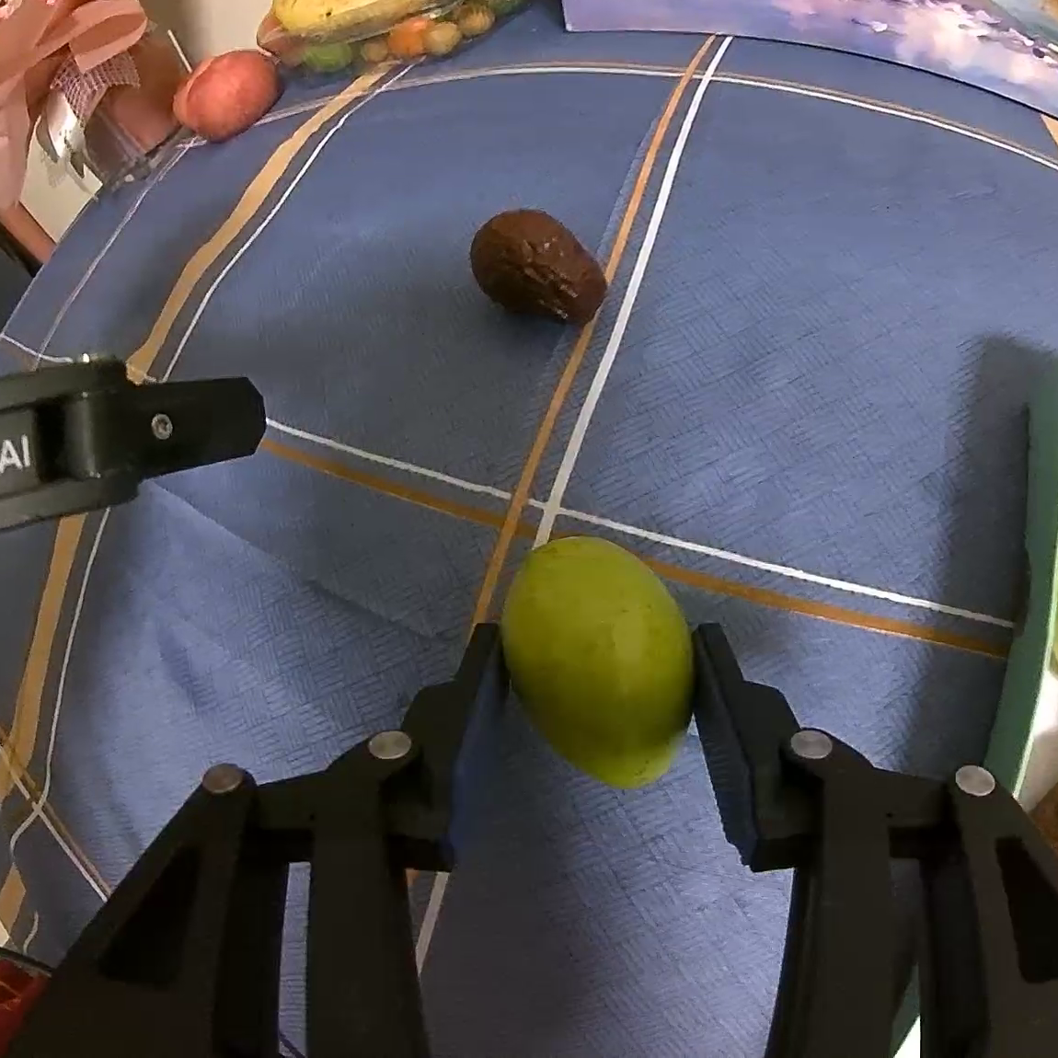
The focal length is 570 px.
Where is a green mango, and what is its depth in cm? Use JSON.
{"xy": [597, 657], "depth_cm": 9.6}
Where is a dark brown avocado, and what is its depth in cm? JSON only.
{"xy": [534, 264], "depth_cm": 15.0}
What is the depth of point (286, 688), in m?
0.139
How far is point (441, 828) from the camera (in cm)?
6.4
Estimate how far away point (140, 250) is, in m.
0.260
